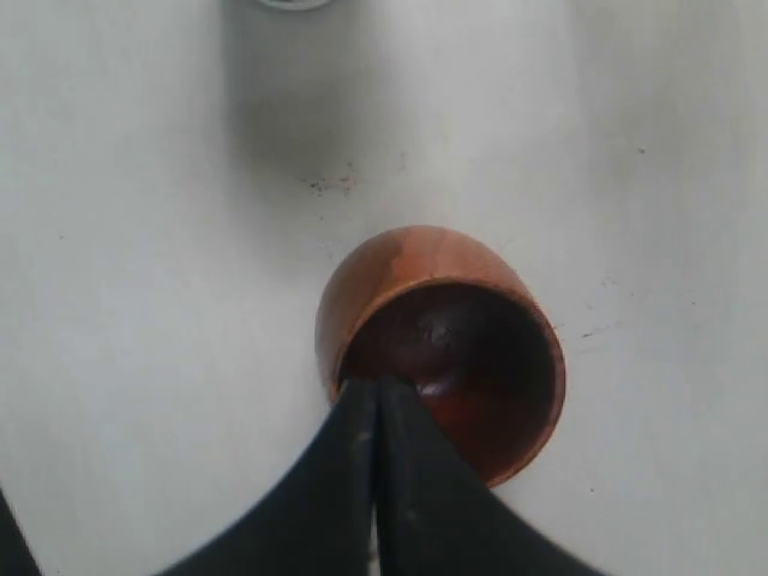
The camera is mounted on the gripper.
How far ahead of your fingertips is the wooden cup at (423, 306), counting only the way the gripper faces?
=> 103 mm
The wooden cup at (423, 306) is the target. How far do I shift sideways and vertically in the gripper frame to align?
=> Right 17 mm, down 22 mm
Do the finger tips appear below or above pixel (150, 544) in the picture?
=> Above
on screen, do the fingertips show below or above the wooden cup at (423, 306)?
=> Below
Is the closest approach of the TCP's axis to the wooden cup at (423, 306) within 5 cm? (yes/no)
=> Yes
